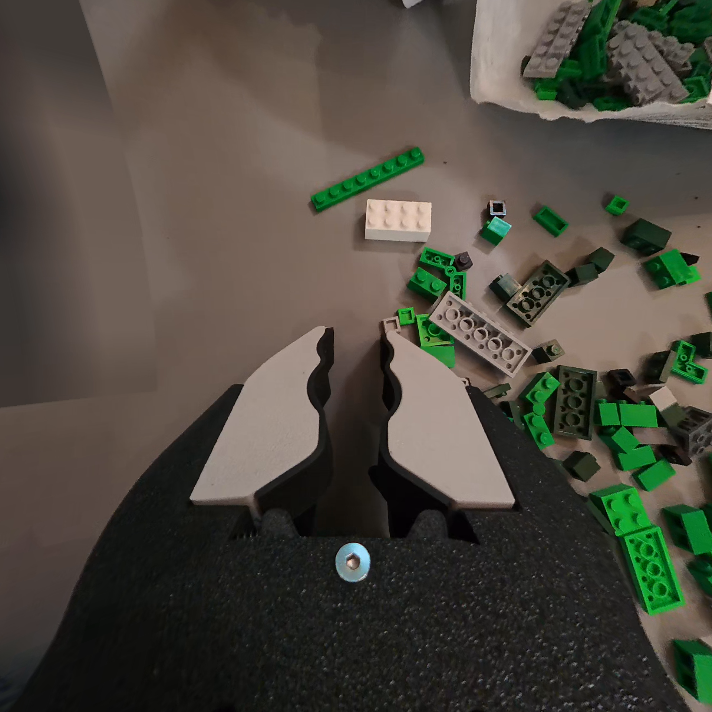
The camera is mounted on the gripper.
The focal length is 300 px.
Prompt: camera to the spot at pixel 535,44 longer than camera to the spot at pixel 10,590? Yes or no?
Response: Yes.

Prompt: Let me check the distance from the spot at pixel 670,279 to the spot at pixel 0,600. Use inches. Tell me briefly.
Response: 13.3 inches or so.

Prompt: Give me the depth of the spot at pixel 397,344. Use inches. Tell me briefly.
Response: It's 4.4 inches away.

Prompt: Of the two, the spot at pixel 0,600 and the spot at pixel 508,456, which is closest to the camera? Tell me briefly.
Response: Should be the spot at pixel 508,456.

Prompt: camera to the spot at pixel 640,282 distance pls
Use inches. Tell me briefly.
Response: It's 5.9 inches away.

